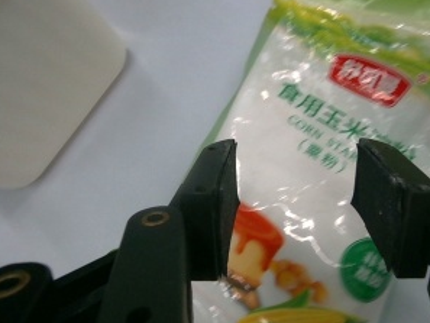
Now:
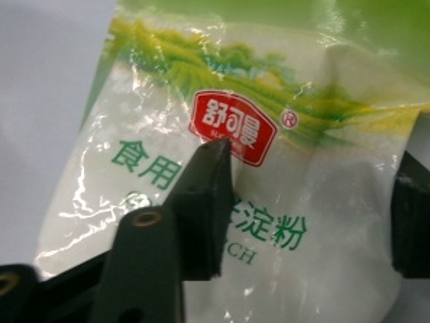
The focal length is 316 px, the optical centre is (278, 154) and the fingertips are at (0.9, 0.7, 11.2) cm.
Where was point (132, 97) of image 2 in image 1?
[291, 54]
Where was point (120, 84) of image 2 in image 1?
[284, 43]
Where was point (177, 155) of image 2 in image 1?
[320, 94]
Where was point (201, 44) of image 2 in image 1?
[344, 21]
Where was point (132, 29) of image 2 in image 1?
[289, 3]
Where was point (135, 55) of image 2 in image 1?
[291, 23]
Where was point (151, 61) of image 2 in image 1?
[301, 28]
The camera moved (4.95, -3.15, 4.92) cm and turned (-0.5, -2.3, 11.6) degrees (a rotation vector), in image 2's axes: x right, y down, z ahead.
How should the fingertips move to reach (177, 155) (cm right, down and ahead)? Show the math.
In image 1: (320, 94)
Lens distortion: small
Corrected for the turn = (320, 94) rotated by (0.5, 2.3, -11.6) degrees = (320, 82)
Parallax in x = 320 − 177 = 143 px
Pixels from centre = 320 − 278 = 42 px
Depth = (focal length × move right − pixels from centre × move ahead) ÷ parallax = (316 × 4.95 − 42 × 4.92) ÷ 143 = (1564.2 − 206.64) ÷ 143 = 1357.56 ÷ 143 = 9.5 cm
Right of the camera = (x − centre x) × depth ÷ focal length = (177 − 278) × 9.5 ÷ 316 = -3.0 cm
Down from the camera = (y − centre y) × depth ÷ focal length = (155 − 154) × 9.5 ÷ 316 = 0.0 cm
Offset = (right, down, depth) − fingertips = (-3.0, 0.0, 9.5) − (0.9, 0.7, 11.2) = (-3.9, -0.7, -1.7) cm
Between the fingers? maybe
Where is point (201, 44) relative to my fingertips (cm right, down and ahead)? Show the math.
In image 1: (344, 21)
Lens distortion: small
Corrected for the turn = (344, 21) rotated by (0.5, 2.3, -11.6) degrees = (329, 5)
Parallax in x = 329 − 201 = 128 px
Pixels from centre = 329 − 278 = 51 px
Depth = (focal length × move right − pixels from centre × move ahead) ÷ parallax = (316 × 4.95 − 51 × 4.92) ÷ 128 = (1564.2 − 250.92) ÷ 128 = 1313.28 ÷ 128 = 10.3 cm
Right of the camera = (x − centre x) × depth ÷ focal length = (201 − 278) × 10.3 ÷ 316 = -2.5 cm
Down from the camera = (y − centre y) × depth ÷ focal length = (44 − 154) × 10.3 ÷ 316 = -3.6 cm
Offset = (right, down, depth) − fingertips = (-2.5, -3.6, 10.3) − (0.9, 0.7, 11.2) = (-3.4, -4.3, -0.9) cm
Between the fingers? no
